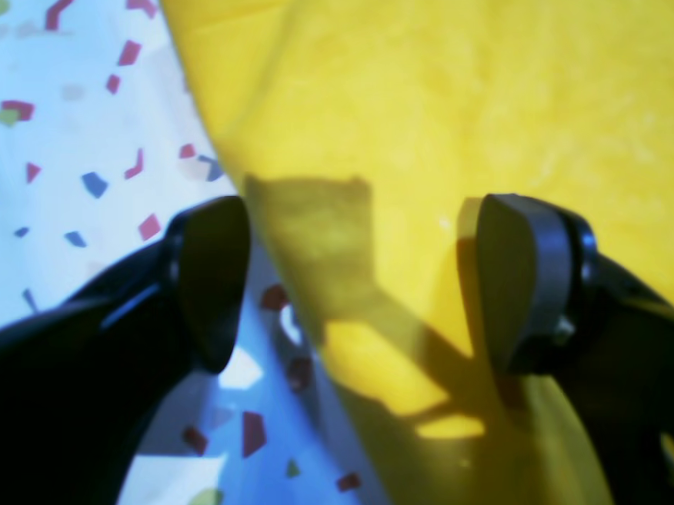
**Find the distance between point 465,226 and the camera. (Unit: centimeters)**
12.1 centimeters

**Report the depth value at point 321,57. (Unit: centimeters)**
13.5 centimeters

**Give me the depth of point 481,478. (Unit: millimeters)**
110 millimeters

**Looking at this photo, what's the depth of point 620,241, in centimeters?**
11.4 centimeters

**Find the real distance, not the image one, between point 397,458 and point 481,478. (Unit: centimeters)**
2.3 centimeters

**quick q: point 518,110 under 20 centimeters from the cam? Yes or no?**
Yes

